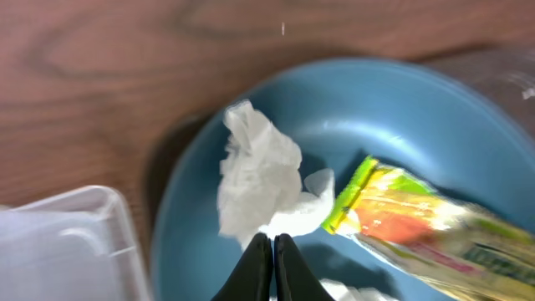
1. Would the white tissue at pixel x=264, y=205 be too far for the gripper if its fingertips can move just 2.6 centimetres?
Yep.
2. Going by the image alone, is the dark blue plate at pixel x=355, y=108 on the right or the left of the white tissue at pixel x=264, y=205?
Right.
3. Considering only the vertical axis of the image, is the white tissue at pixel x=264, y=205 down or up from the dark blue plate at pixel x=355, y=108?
Down.
